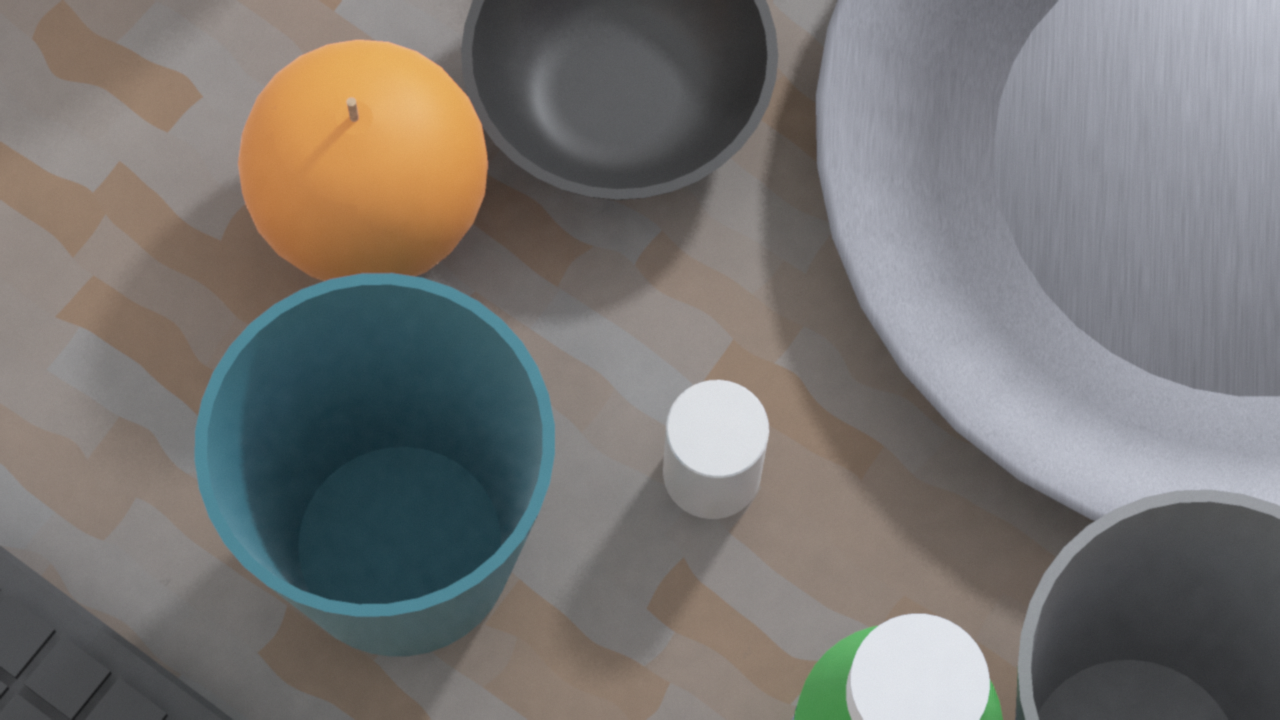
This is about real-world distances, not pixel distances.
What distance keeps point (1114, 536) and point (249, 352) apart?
0.214 m

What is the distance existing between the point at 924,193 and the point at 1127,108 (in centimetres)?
6.7

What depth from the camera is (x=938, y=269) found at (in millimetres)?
799

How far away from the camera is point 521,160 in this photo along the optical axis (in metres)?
0.791

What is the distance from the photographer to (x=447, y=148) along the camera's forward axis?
2.510 feet

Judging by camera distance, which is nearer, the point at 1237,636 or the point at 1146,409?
the point at 1237,636

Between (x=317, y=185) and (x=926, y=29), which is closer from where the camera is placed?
(x=317, y=185)

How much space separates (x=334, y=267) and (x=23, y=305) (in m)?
0.098

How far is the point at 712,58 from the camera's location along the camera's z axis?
2.708 feet

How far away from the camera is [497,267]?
81.1cm

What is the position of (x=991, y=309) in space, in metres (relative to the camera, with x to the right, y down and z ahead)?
(0.097, -0.014, 0.799)

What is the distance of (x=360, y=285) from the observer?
707 millimetres

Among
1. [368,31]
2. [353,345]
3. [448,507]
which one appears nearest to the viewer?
[353,345]

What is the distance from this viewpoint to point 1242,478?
780 mm

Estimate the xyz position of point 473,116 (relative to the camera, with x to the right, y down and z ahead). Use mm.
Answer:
(-45, -66, 779)

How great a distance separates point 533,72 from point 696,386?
0.395ft

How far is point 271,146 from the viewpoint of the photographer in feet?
2.502

